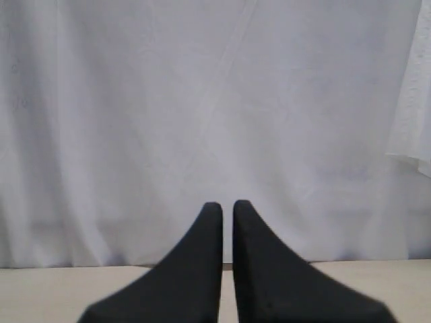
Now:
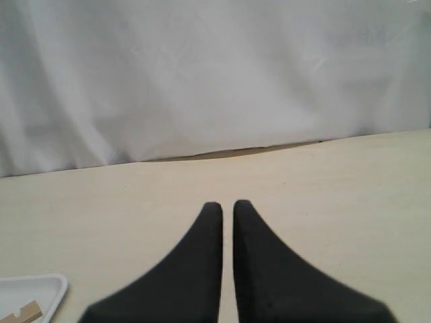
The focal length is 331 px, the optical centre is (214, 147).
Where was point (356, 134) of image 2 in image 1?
[342, 258]
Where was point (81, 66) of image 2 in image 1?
[95, 174]
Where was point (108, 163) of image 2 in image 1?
[103, 264]
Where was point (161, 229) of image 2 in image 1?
out of view
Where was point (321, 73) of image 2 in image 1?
[311, 201]
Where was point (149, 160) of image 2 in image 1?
[143, 265]
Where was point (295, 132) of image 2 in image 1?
hidden
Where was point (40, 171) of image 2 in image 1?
[36, 266]
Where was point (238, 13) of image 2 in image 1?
[240, 145]
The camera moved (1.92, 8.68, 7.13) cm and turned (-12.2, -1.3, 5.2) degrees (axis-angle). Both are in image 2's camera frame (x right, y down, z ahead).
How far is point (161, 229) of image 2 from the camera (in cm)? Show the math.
In image 1: out of view, so can't triangulate
Depth ≈ 50.7 cm
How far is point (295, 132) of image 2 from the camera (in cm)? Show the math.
In image 1: hidden, so can't triangulate
Depth ≈ 68.9 cm
